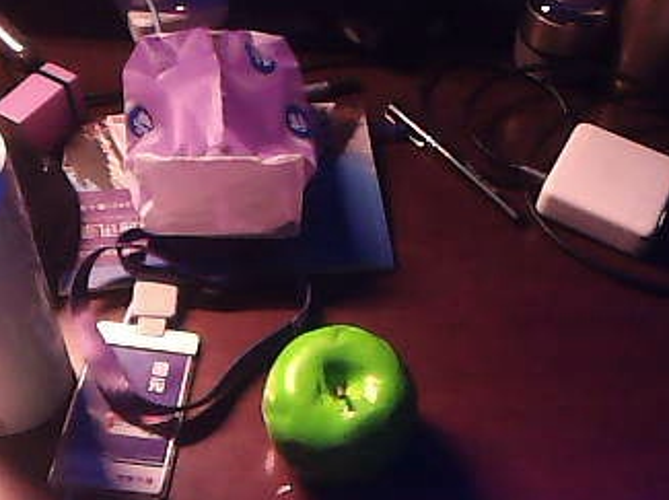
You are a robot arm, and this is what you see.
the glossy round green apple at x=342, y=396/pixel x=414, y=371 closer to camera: The glossy round green apple at x=342, y=396.
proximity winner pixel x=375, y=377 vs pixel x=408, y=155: Pixel x=375, y=377.
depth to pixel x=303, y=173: 56.1cm.
